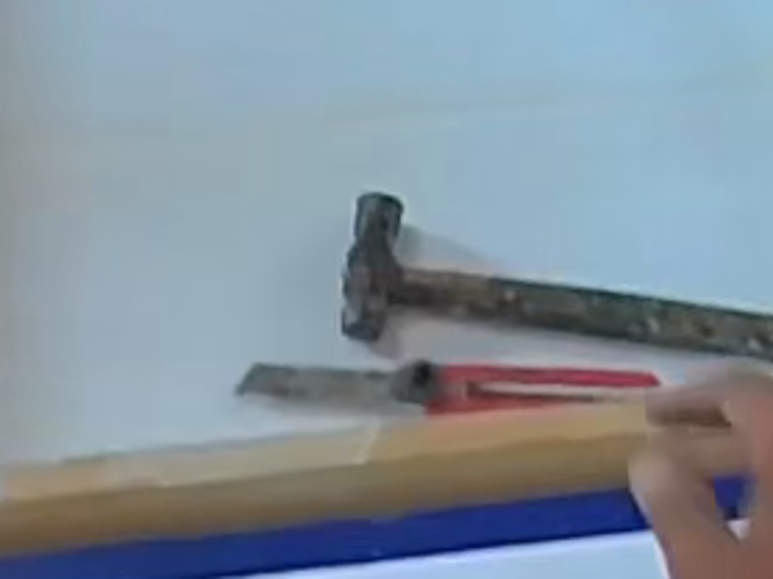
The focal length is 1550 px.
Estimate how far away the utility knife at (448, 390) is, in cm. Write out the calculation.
Opposite edges: (242, 377), (646, 393)
Physical span across the view ≈ 19.3 cm
Span in pixels = √((646 - 242)² + (393 - 377)²) = 404 px
Distance from the camera = focal length × physical span / span in pixels = 1550 × 19.3 / 404 = 74.0 cm
